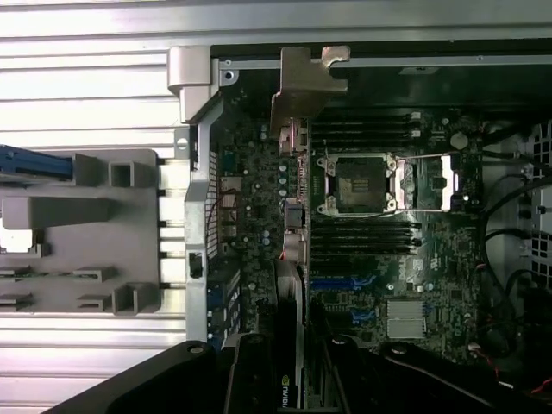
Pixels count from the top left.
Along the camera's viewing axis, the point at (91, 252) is 44 cm out.
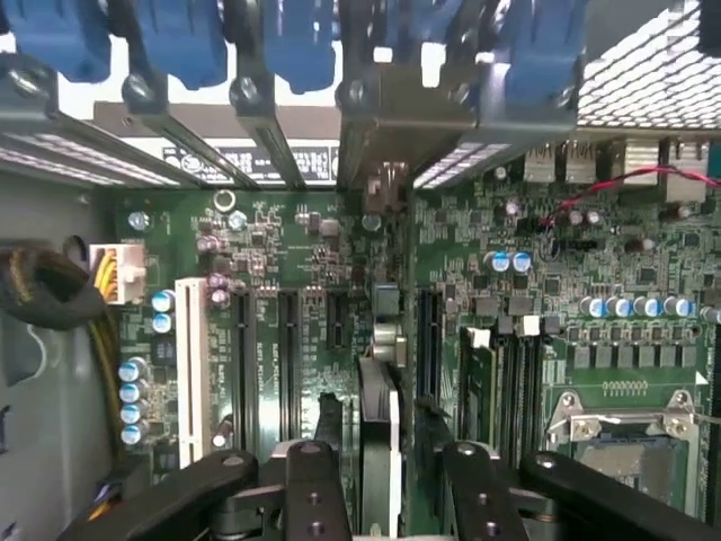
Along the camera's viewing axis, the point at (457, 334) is 20 cm out.
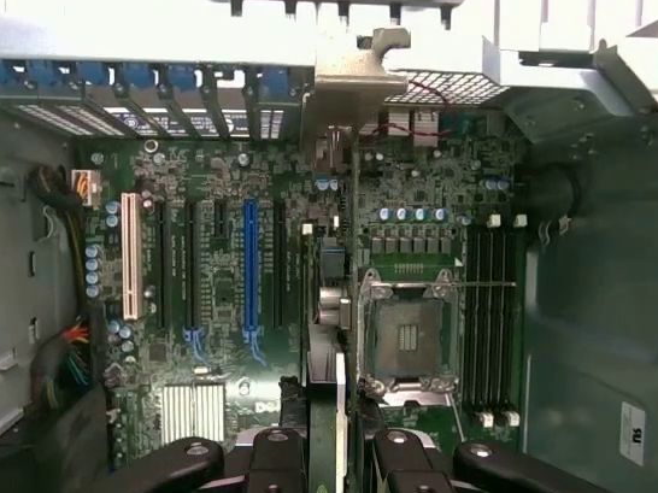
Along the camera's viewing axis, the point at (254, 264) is 34 cm out.
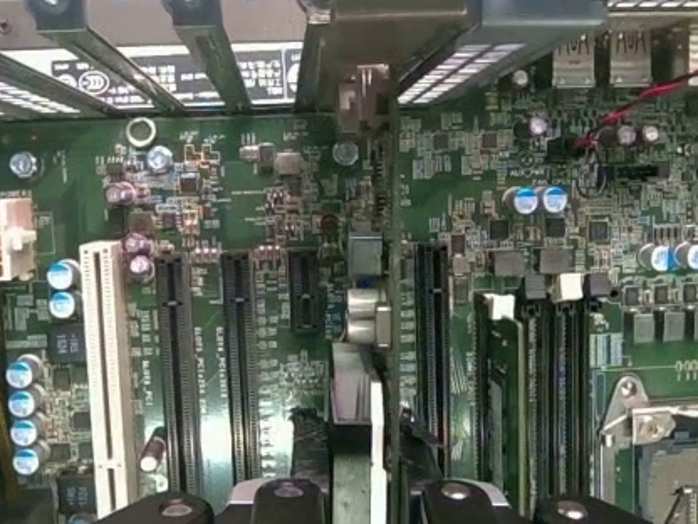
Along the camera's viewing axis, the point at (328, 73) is 15 cm out.
